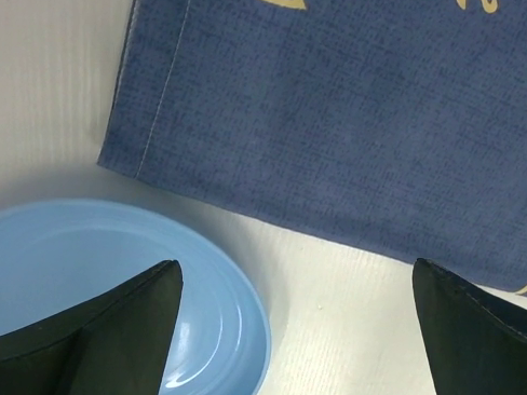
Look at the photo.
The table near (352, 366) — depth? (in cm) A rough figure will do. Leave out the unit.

30

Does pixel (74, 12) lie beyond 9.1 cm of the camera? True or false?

True

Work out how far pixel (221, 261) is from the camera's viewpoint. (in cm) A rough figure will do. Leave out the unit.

24

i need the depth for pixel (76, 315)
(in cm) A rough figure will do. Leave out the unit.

10

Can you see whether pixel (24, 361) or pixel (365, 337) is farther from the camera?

pixel (365, 337)

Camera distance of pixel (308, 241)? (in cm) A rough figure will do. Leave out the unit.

26

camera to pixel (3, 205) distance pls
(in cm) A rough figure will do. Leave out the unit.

24

